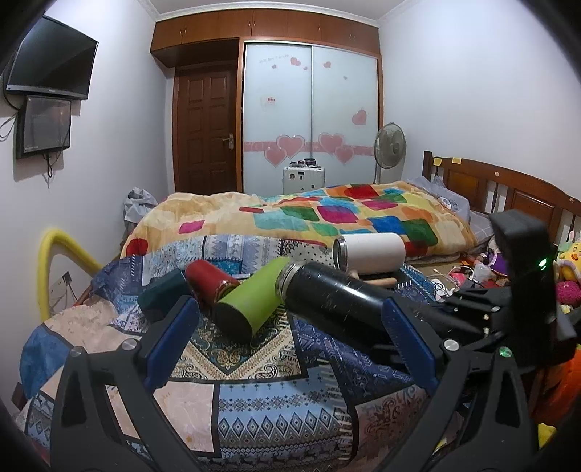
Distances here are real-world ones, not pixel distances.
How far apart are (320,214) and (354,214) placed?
163 millimetres

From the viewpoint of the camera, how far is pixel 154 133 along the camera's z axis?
204.6 centimetres

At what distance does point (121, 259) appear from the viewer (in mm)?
613

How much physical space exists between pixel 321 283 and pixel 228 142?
2.777m

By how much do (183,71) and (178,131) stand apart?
2.849 feet

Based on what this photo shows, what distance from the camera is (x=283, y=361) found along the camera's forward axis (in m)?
0.245

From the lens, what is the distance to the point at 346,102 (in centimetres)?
203.5

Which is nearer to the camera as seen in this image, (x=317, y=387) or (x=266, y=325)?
(x=317, y=387)

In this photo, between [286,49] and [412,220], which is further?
[286,49]

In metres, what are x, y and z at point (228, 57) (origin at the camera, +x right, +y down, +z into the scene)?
(-0.779, -2.191, 2.054)

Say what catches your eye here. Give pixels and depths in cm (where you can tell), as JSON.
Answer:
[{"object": "wooden headboard", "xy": [508, 189]}, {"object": "green cup", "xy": [251, 301], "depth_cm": 27.6}, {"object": "patterned blanket", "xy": [254, 399], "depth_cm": 18.9}, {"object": "red cup", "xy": [211, 283], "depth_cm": 32.3}, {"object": "colourful quilt", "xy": [327, 214], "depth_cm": 90.9}, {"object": "yellow padded rail", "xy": [44, 266]}]

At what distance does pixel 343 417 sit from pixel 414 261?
0.815 meters

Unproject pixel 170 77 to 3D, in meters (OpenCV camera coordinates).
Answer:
(-1.592, -2.064, 2.088)

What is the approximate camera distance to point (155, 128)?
6.734ft

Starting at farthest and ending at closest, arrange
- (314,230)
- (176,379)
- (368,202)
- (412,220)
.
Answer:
1. (368,202)
2. (412,220)
3. (314,230)
4. (176,379)

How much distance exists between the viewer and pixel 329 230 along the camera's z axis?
78.8 cm

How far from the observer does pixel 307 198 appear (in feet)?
3.438

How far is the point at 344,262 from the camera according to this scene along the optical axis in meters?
0.406
